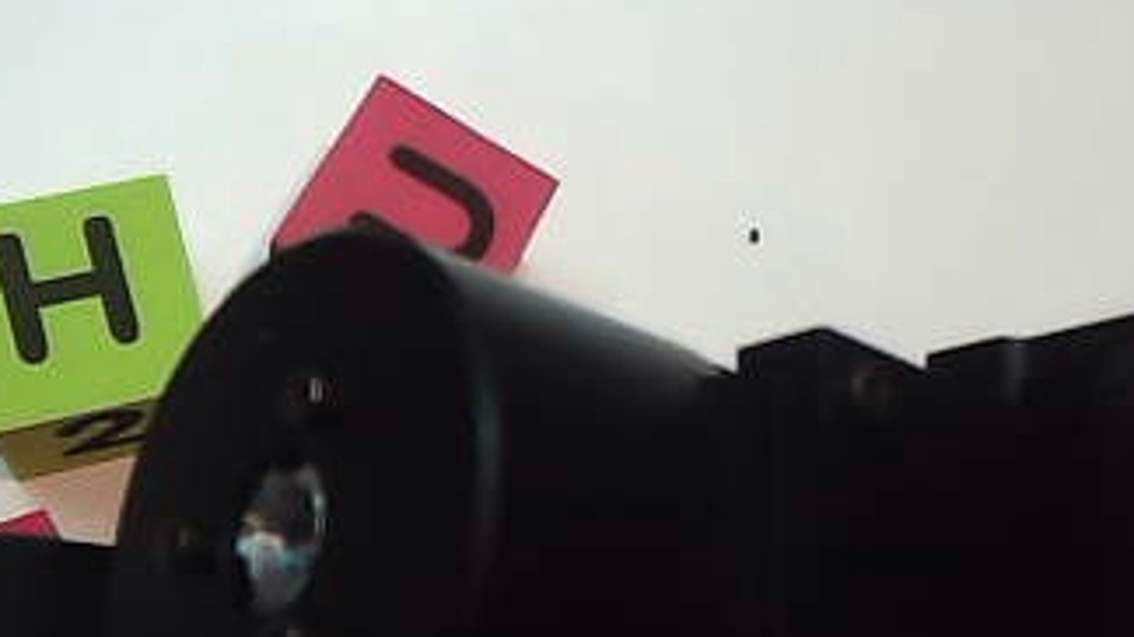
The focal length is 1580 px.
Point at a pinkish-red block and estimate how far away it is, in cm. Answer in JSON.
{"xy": [411, 169], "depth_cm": 40.5}
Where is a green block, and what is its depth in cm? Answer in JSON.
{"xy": [78, 299], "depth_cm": 35.3}
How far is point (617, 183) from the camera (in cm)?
43.5
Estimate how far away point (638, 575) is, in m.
0.132
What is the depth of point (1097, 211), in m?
0.456
